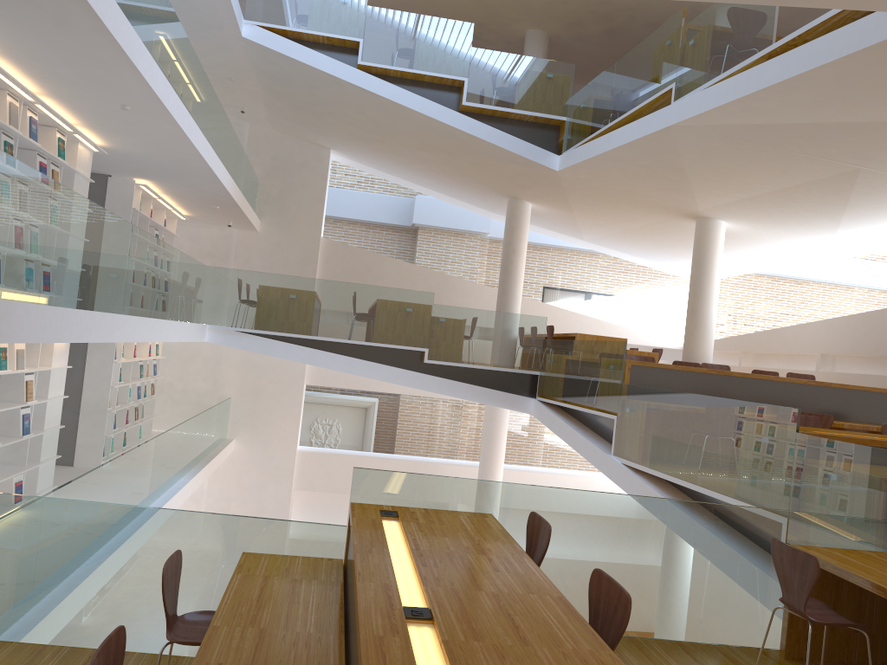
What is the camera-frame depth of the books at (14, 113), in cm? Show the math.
Edges: (13, 101), (14, 127)
True size across the line of sight: about 22.1 cm
Apparent size = sqrt((14 - 13)^2 + (127 - 101)^2) = 26 px
Focal length: about 770 px
Depth = focal length * true size / apparent size = 770 * 22.1 / 26 = 654.5 cm
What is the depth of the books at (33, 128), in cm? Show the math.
Edges: (33, 115), (33, 140)
True size across the line of sight: about 22.7 cm
Apparent size = 140 - 115 = 25 px
Depth = focal length * true size / apparent size = 770 * 22.7 / 25 = 699.2 cm
